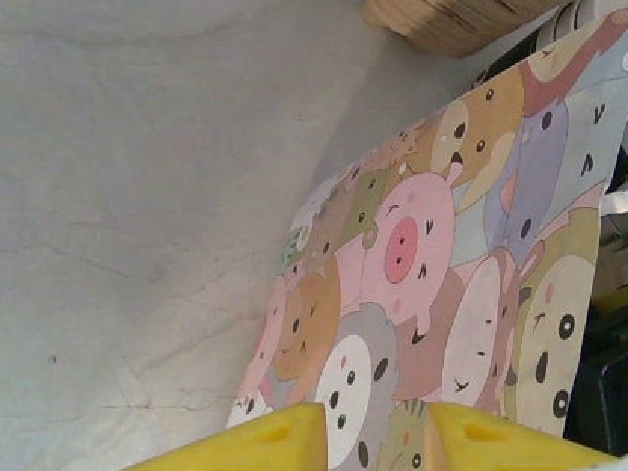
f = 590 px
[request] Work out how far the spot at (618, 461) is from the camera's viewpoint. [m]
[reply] 0.068 m
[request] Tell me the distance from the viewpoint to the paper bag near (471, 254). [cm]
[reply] 18.3 cm
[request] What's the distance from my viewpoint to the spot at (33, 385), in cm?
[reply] 31.6 cm
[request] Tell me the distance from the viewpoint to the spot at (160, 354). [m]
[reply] 0.342 m
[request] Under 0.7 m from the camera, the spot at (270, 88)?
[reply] Yep
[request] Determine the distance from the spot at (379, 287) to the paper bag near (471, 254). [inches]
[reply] 2.3 in
